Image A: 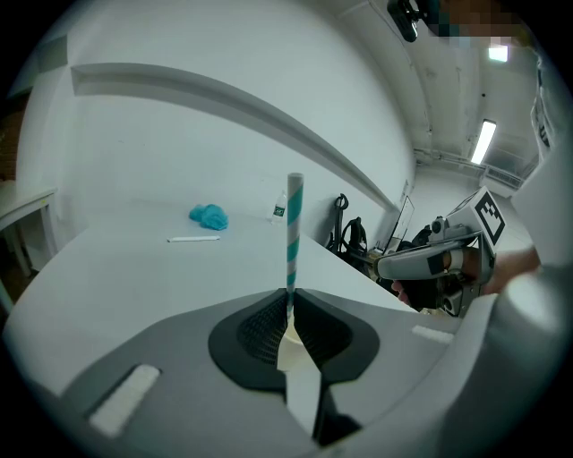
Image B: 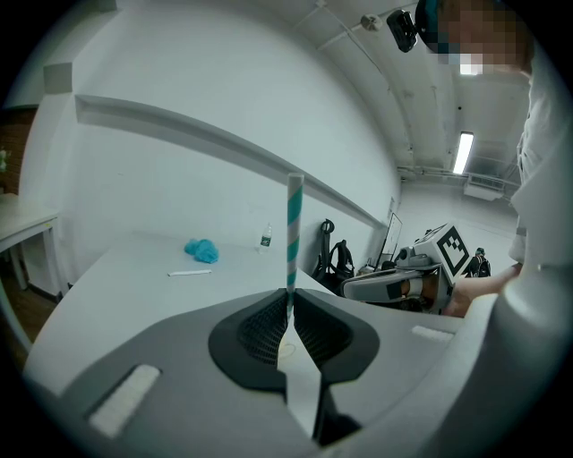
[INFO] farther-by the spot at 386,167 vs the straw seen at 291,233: 7.2 feet.
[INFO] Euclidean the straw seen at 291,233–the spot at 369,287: 0.5 feet.
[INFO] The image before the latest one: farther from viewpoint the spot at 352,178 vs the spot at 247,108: The spot at 352,178.
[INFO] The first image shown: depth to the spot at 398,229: 8.0 feet.
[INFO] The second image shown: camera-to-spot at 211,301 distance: 1.2 feet.
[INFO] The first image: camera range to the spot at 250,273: 1.1 feet.
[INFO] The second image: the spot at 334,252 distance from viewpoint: 5.1 feet.
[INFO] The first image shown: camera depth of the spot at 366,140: 4.1 feet.
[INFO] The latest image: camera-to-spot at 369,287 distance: 0.5 feet.
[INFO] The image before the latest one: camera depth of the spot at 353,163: 4.1 feet.
